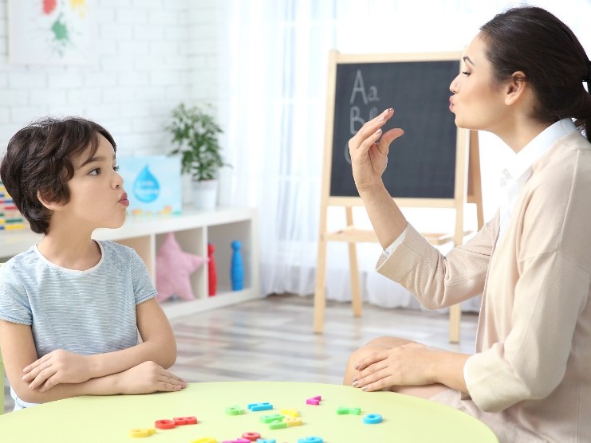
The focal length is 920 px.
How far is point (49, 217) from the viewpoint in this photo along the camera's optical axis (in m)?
1.81

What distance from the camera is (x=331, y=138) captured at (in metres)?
4.56

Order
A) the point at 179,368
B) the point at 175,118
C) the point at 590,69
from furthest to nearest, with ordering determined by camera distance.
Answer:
the point at 175,118
the point at 179,368
the point at 590,69

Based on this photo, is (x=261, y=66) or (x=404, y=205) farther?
(x=261, y=66)

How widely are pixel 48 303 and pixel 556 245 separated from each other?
0.91 m

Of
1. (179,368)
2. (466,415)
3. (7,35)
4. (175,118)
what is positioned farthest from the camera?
(175,118)

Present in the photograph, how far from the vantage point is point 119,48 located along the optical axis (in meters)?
5.33

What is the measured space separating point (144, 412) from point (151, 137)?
4.29 m

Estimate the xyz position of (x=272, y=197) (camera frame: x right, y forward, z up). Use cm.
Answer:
(-14, 546, 14)

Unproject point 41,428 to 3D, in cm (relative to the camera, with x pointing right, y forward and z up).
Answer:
(-36, 132, -30)

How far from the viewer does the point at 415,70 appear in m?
4.43

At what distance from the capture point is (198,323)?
474 centimetres

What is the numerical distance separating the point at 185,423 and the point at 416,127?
128 inches

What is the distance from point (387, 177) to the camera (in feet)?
14.6

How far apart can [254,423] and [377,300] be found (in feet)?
12.6

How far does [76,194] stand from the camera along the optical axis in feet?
5.84

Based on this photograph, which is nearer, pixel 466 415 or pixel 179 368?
pixel 466 415

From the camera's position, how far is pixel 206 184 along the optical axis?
17.4 feet

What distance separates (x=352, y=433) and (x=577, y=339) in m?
0.43

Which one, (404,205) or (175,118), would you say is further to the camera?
(175,118)

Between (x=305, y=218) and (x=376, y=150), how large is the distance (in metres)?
3.53

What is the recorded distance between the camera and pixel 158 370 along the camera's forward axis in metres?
1.55

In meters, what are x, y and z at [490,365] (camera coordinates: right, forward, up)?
(0.30, 1.42, -0.22)
